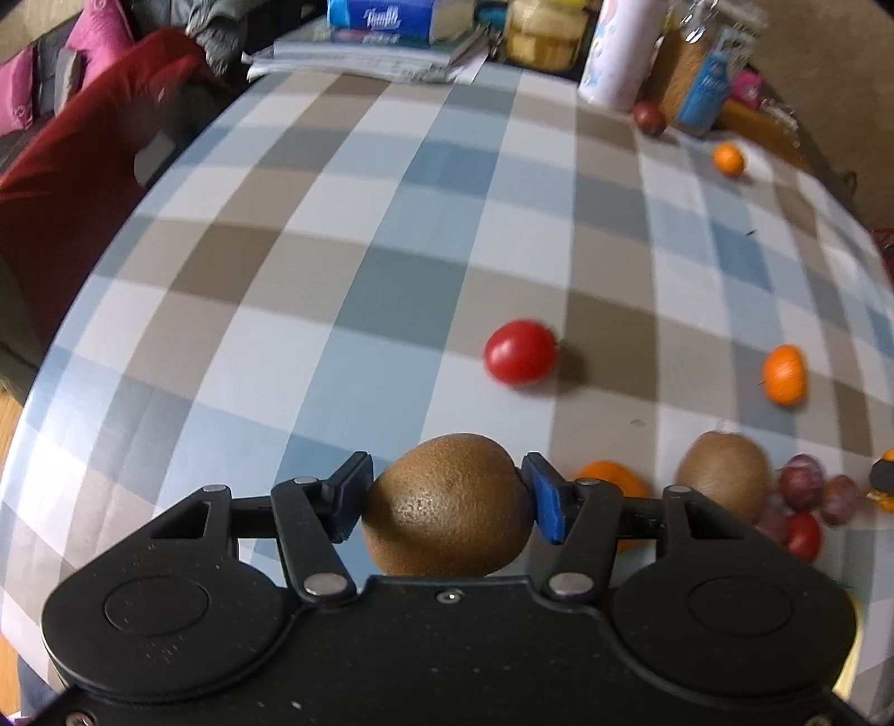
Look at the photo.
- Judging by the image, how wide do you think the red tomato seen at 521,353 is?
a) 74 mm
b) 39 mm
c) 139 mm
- b
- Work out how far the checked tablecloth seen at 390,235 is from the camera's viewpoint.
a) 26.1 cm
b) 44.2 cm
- a
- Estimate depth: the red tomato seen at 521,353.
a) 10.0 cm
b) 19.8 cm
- b
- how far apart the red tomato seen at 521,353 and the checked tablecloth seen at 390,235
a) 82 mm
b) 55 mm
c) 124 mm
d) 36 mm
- c
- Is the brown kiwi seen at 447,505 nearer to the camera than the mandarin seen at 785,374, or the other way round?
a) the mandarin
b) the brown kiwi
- b
